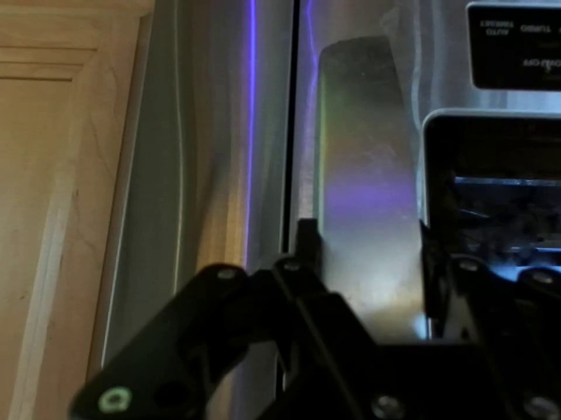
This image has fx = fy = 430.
What's the camera-distance offset of point (192, 169) beyond the handle @ (368, 175)? I need it in cm. Round it.
=> 4 centimeters farther.
point (273, 124) vs point (275, 267), which is further away
=> Point (273, 124), by depth.
At what distance from the camera does point (401, 261) appear? I need it in cm. Round it.
=> Around 15 centimeters.
checking depth order, point (58, 51) or point (200, 217) nearer the camera?
=> Point (200, 217) is closer to the camera.
